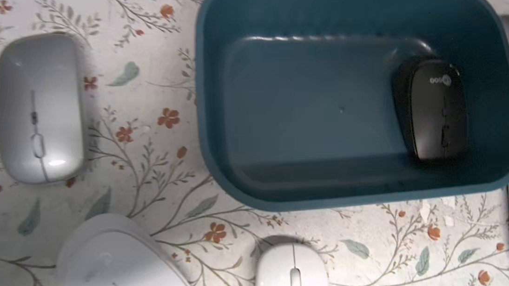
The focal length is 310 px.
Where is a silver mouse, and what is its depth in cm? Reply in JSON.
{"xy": [40, 108], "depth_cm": 22.0}
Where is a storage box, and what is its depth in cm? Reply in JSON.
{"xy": [354, 183], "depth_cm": 26.7}
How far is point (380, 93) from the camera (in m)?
0.293
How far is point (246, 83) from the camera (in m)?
0.275
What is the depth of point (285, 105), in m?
0.277
